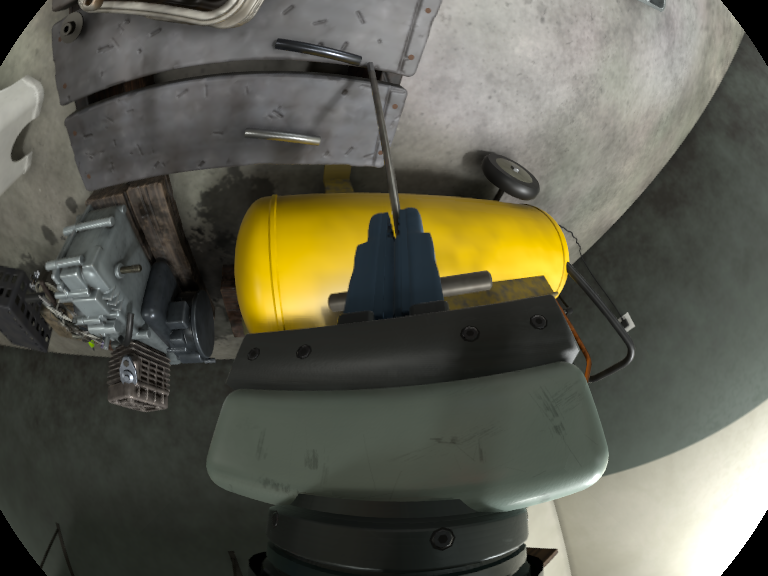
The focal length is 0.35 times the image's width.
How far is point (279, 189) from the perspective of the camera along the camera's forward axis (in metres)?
0.45

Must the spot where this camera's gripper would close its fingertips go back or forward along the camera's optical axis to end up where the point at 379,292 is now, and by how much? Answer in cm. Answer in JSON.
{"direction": "back", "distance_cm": 5.6}

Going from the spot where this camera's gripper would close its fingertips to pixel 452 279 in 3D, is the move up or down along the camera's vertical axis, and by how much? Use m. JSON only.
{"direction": "down", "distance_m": 0.028}

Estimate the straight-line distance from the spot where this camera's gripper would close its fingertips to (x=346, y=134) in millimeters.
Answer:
143

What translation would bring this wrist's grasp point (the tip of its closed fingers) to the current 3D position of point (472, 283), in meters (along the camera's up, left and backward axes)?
(-0.030, -0.040, 0.009)

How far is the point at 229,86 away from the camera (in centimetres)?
14.8

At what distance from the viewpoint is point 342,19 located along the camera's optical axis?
0.13 m

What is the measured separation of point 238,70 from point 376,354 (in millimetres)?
426

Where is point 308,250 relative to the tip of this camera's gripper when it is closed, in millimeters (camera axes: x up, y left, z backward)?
(8, 90, -129)

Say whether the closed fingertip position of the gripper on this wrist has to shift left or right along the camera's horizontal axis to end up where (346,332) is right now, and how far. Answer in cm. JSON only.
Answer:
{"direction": "left", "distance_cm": 1.8}

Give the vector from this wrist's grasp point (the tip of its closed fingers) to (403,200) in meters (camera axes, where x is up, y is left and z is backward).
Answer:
(0.089, -0.019, -0.207)

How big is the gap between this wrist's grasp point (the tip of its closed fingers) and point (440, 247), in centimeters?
19.4

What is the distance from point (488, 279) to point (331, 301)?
0.09 metres

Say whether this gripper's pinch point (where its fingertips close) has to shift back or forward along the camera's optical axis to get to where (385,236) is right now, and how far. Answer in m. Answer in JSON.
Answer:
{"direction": "back", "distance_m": 0.028}

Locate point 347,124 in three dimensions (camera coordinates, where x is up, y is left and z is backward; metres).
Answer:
(0.152, 0.034, -0.215)

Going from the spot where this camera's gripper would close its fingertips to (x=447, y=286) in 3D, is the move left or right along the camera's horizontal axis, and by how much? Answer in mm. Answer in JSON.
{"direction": "right", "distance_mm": 26}

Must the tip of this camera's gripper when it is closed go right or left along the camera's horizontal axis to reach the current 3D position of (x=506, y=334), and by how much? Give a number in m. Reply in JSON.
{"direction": "right", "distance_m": 0.020}

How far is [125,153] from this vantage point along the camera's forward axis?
0.14m

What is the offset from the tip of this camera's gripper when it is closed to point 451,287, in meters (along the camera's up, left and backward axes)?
(-0.032, -0.028, 0.007)
